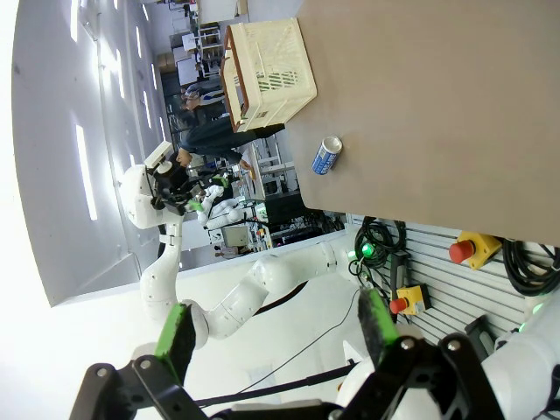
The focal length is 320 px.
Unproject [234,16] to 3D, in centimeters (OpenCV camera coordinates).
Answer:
(-71.8, -324.4, 432.1)

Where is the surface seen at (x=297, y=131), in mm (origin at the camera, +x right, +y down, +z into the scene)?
(63, -305, 1093)

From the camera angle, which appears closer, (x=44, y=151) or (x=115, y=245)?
(x=44, y=151)

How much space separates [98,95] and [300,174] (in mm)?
4003

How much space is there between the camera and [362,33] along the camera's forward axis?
20.85 inches

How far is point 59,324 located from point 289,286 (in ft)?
6.666

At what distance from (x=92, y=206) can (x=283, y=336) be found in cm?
263.6

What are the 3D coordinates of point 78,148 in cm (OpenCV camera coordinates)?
(-225.8, -77.3, 297.0)

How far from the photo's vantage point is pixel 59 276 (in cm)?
215.0

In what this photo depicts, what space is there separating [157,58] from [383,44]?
6619 mm

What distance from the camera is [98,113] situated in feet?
12.168

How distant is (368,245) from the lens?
1001mm

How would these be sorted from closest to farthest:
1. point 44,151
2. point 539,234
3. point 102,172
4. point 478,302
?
point 539,234 → point 478,302 → point 44,151 → point 102,172

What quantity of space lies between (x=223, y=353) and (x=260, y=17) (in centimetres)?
415.7

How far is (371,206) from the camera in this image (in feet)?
2.334

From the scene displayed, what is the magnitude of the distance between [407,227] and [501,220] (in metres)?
0.492

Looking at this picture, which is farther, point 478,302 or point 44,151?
point 44,151

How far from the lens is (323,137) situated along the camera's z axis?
0.879 meters

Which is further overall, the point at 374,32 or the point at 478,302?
the point at 478,302

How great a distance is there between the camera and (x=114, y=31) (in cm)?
436.1

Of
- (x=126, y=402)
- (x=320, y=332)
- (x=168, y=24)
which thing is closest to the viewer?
(x=126, y=402)

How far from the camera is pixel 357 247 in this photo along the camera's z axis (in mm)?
1027

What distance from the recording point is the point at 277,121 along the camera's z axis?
3.609ft
